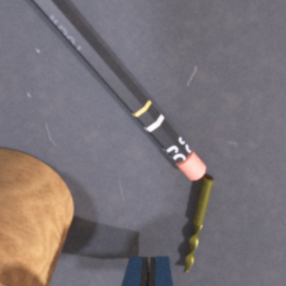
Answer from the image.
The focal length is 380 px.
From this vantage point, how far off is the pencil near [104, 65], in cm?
~12.6 centimeters
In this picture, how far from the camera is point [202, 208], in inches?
~6.1 inches
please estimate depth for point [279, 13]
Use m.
~0.121 meters
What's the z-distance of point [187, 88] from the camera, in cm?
~13.6 centimeters
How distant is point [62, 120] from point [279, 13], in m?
~0.085 meters
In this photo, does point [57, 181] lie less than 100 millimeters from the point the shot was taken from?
no
